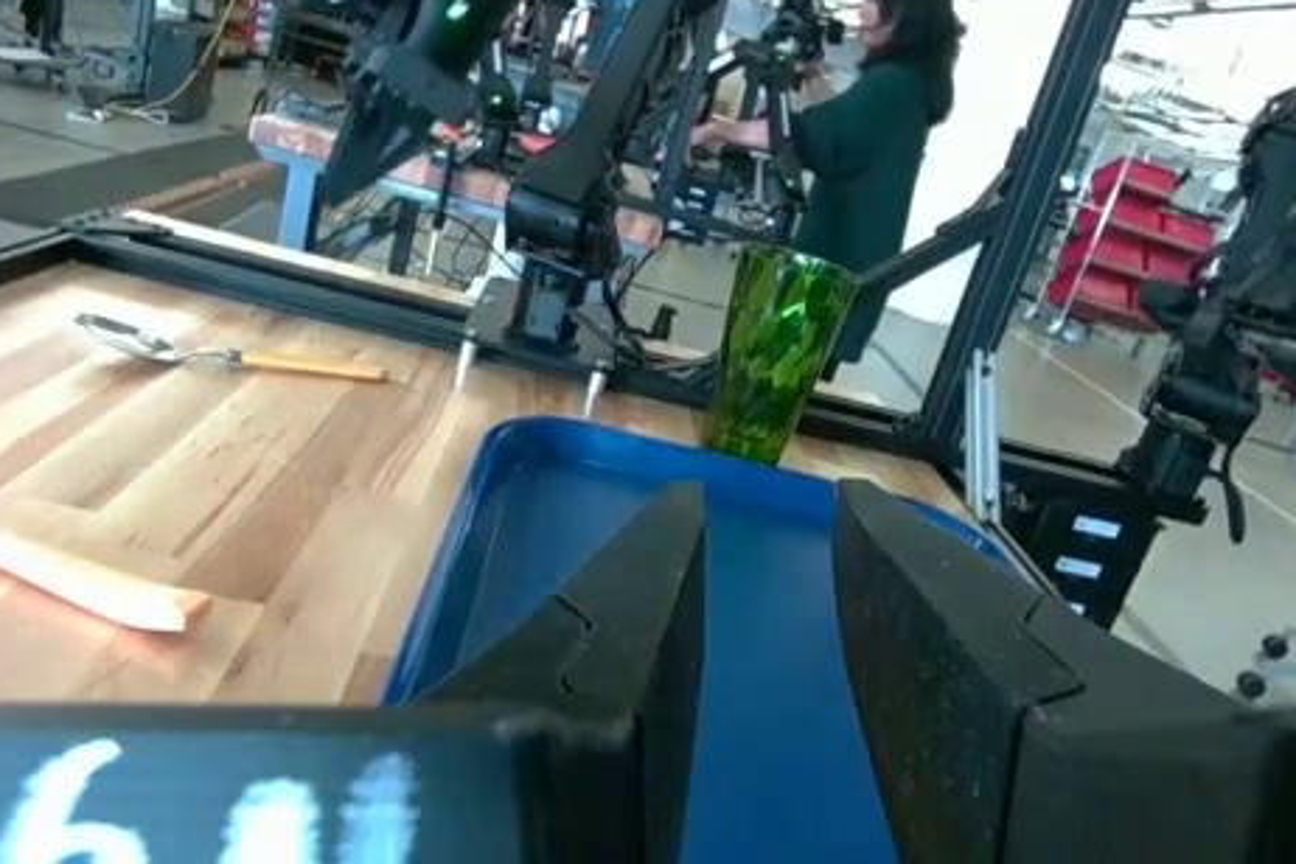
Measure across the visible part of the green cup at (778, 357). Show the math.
Actual size: about 7.5 cm
Endpoints: (725, 342), (819, 369)
Size in pixels = sqrt((819 - 725)^2 + (369 - 342)^2) = 98 px
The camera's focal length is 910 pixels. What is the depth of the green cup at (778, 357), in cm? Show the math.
Distance = focal length * actual size / size in pixels = 910 * 7.5 / 98 = 69.6 cm
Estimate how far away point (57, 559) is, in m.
0.38
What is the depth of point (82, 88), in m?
4.89
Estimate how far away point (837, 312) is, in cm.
67.9
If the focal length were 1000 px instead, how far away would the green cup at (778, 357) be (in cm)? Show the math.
Distance = focal length * actual size / size in pixels = 1000 * 7.5 / 98 = 76.5 cm
